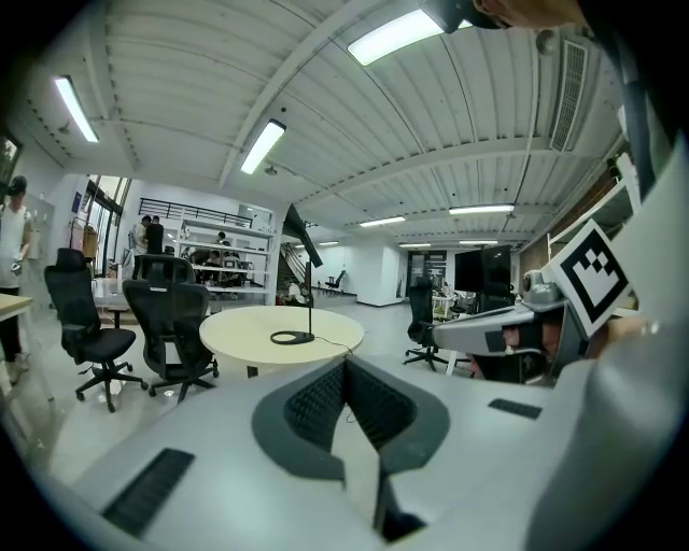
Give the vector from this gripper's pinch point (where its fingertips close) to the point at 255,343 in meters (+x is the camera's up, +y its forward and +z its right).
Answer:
(-0.251, 0.540, -0.404)

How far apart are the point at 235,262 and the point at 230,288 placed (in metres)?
0.60

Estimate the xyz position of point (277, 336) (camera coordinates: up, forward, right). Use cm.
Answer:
(-30.4, 76.2, -33.7)

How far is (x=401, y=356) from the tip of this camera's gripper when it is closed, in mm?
2555

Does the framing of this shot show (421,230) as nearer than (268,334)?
No

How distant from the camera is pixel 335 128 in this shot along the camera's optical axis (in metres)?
1.69

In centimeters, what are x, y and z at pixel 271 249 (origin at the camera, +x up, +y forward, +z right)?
(66.3, 376.9, -176.5)

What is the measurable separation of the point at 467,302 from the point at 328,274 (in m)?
5.35

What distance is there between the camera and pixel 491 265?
1.99 m

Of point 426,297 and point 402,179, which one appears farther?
point 402,179

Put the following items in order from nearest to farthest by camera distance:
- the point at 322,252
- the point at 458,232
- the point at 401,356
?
the point at 401,356 → the point at 458,232 → the point at 322,252

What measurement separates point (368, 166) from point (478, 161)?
1.78 meters

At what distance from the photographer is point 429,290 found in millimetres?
2183

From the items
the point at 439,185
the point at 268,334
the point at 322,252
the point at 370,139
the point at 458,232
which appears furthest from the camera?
the point at 322,252

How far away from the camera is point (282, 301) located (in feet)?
13.57

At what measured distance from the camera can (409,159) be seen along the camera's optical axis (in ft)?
6.81

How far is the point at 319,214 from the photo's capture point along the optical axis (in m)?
5.01

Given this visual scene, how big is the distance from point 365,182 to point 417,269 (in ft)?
13.25

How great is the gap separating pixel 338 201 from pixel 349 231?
2.00 metres

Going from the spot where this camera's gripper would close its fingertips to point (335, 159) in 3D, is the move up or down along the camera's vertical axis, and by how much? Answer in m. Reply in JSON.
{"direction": "up", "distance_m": 1.983}

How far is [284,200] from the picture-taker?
4028mm

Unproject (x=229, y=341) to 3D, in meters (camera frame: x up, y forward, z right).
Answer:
(-0.296, 0.619, -0.514)

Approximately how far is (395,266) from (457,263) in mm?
2973

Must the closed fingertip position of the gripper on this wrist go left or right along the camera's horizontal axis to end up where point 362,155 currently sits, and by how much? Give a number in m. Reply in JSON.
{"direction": "right", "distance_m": 0.276}

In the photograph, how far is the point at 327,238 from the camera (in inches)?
262.08

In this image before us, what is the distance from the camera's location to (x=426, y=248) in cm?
544.7

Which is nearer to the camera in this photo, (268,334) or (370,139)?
(268,334)
